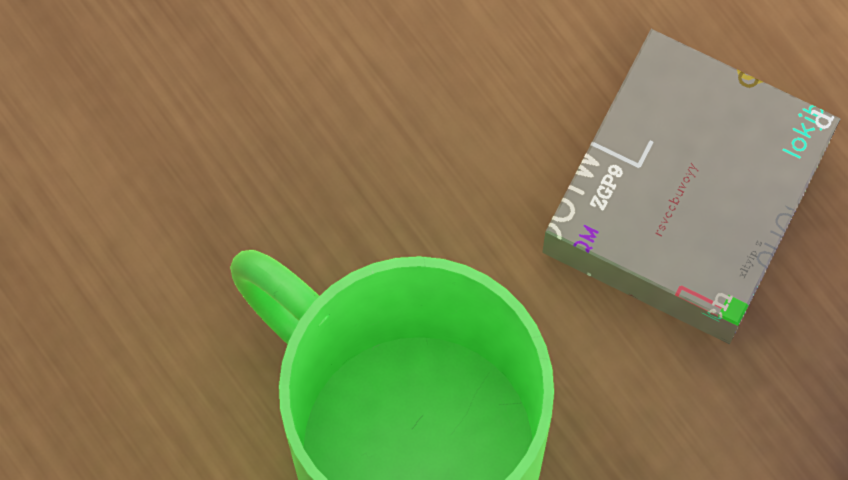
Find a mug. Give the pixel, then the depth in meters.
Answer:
[405, 371], 0.881 meters

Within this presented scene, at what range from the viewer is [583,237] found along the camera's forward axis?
870 mm

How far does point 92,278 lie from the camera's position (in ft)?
2.935

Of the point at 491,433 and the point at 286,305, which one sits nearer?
the point at 286,305

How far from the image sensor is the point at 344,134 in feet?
2.980

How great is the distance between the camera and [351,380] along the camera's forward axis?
88.0 cm

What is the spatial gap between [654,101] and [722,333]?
81 mm

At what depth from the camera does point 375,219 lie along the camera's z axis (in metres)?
0.900

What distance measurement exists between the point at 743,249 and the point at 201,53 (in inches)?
7.93

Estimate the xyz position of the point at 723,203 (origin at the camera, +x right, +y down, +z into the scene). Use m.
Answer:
(0.099, -0.012, 0.873)

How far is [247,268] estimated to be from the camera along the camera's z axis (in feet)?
2.678

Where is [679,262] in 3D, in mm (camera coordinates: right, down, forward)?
(84, 7, 867)

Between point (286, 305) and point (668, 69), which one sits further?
point (668, 69)

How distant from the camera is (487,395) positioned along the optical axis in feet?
2.883

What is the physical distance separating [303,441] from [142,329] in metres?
0.069

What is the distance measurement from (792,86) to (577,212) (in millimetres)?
98

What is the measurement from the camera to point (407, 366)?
88.2cm

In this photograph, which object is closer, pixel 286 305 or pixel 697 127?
pixel 286 305
